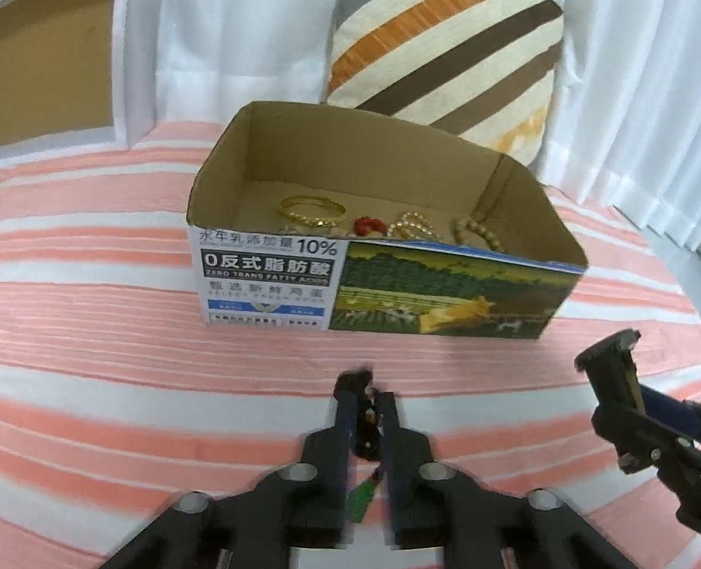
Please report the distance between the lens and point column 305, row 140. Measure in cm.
33.9 cm.
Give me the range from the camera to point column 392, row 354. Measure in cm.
23.9 cm.
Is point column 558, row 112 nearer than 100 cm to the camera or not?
Yes.
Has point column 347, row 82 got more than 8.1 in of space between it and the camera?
Yes.
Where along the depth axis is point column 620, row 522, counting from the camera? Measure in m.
0.155 m.
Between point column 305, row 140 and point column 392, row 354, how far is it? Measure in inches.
9.1 in.
